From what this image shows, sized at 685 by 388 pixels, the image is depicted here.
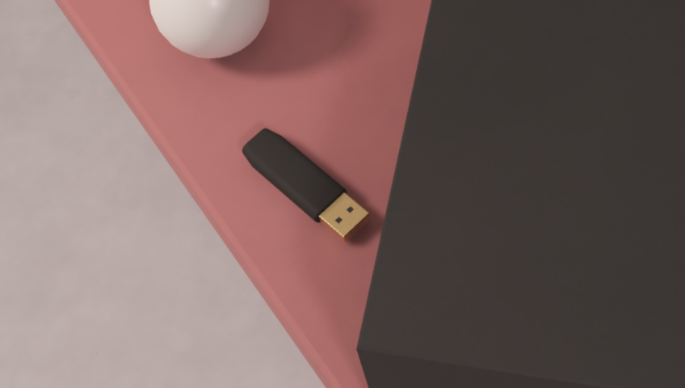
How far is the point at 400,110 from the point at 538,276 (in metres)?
0.117

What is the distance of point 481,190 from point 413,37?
0.116 m

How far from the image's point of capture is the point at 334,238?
370mm

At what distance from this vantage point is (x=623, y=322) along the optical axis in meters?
0.282

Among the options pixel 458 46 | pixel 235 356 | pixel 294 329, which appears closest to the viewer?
pixel 458 46

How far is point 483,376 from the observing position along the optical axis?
0.286 m

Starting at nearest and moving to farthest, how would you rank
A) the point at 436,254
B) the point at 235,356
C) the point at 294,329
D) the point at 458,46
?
1. the point at 436,254
2. the point at 458,46
3. the point at 294,329
4. the point at 235,356

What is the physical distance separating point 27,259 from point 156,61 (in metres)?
0.759

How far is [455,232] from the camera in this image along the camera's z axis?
0.983 feet

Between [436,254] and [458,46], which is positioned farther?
[458,46]

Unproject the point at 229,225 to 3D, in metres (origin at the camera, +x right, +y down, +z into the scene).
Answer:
(-0.038, 0.011, 0.378)

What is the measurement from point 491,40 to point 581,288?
3.25 inches

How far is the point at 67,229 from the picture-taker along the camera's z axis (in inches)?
44.69

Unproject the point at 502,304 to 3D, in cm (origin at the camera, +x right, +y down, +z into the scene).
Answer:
(4.1, 2.8, 28.8)

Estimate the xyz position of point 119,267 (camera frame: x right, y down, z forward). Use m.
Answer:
(-0.221, 0.073, 1.106)

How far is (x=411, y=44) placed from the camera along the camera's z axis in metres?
0.405

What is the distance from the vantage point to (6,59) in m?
1.254

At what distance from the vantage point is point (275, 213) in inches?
14.87

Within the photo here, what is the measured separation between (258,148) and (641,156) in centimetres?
13.5

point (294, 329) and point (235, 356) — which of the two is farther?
point (235, 356)

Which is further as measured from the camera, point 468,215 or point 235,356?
point 235,356

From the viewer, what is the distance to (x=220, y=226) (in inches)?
14.96
